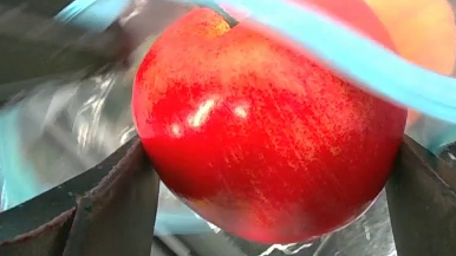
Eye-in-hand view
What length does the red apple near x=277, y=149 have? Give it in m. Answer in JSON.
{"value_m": 0.072}
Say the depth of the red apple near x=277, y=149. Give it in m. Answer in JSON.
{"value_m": 0.107}
